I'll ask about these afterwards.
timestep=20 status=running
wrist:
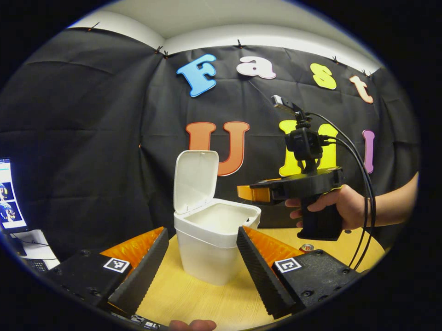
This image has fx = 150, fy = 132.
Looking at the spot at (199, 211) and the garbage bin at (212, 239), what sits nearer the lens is the garbage bin at (212, 239).
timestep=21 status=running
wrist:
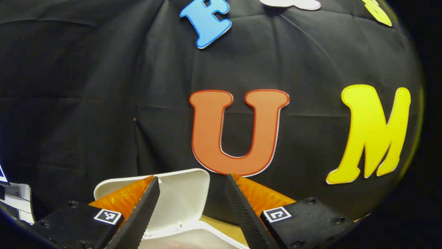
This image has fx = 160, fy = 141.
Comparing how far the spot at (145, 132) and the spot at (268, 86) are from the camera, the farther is the spot at (145, 132).
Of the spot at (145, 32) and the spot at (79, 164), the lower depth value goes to the spot at (79, 164).
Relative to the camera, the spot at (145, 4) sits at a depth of 499 millimeters.
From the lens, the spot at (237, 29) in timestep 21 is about 439 millimeters away.
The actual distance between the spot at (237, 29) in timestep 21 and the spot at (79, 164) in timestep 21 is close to 862 millimeters.
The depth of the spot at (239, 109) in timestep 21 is 441 millimeters.
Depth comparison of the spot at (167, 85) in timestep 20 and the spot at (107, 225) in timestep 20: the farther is the spot at (167, 85) in timestep 20.
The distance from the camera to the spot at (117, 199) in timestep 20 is 597 millimeters.
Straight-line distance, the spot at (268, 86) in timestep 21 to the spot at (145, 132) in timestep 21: 482 millimeters.
